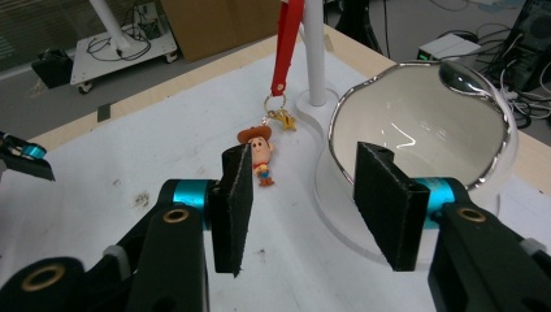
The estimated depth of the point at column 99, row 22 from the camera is 87.4 in.
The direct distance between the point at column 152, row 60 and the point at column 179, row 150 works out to 72.8 in.
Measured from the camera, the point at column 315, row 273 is 9.4 in away.
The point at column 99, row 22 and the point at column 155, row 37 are 25.2 in apart.
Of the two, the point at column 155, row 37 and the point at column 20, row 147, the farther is the point at column 155, row 37.
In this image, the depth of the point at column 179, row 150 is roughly 14.4 in.
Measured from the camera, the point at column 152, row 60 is 76.3 in away.
